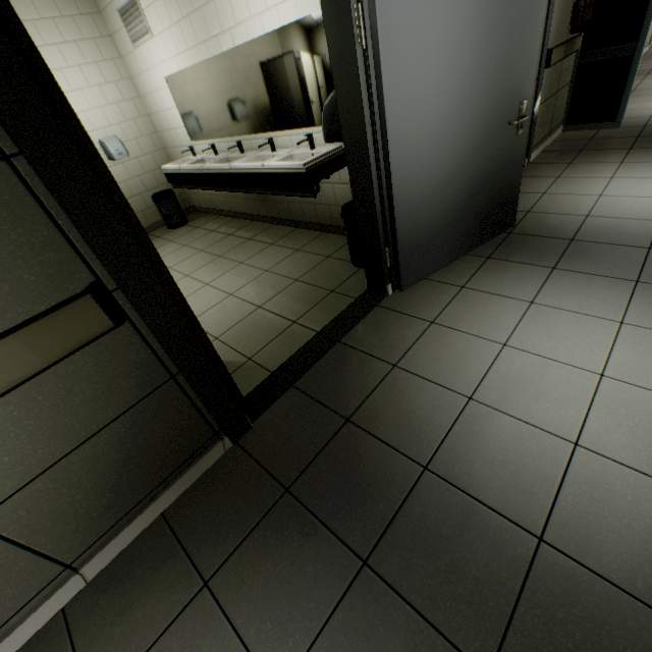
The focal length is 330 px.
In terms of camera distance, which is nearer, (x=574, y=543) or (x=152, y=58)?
(x=574, y=543)

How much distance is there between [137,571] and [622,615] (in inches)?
76.6

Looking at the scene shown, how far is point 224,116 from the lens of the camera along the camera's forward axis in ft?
13.5

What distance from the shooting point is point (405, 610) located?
4.01 feet

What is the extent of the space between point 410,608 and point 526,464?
80 cm

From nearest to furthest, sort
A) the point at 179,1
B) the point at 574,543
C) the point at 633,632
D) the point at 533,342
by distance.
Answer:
the point at 633,632 → the point at 574,543 → the point at 533,342 → the point at 179,1

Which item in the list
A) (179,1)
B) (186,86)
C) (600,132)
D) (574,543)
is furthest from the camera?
(600,132)

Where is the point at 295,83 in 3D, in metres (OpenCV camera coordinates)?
(-0.29, -2.35, 3.15)

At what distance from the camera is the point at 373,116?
2.00 meters

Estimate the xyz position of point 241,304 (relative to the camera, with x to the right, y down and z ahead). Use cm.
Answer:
(-83, -22, 321)

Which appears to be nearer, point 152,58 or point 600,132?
point 152,58

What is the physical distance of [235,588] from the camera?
1.40 m

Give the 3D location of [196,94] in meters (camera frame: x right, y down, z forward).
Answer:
(-1.69, -3.01, 4.24)

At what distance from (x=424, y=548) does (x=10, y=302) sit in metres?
1.78

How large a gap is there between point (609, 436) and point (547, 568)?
709mm

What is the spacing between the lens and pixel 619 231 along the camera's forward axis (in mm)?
2762

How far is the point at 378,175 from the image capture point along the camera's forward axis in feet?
7.25

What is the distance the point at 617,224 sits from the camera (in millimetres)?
2850

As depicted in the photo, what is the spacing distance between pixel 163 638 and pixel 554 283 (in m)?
3.06

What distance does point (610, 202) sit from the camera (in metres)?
3.17

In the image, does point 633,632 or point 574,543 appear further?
point 574,543

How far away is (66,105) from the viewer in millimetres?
1026

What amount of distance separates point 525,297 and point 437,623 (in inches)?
81.0
